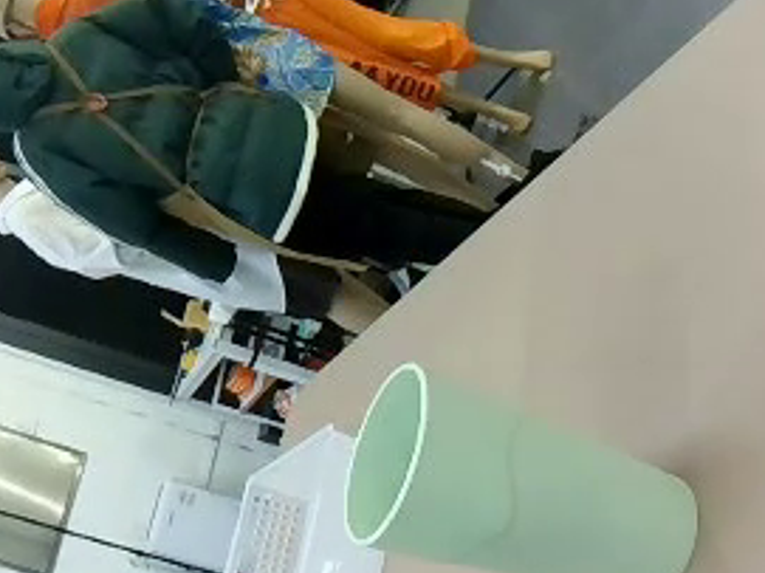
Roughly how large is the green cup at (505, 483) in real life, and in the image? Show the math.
Actual size ≈ 17.4 cm
Edge pixels: (355, 446), (695, 531)
Size in the image = √((695 − 355)² + (531 − 446)²) = 350 px
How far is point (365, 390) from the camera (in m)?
1.084
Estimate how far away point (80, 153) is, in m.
2.032
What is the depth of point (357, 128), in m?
2.512
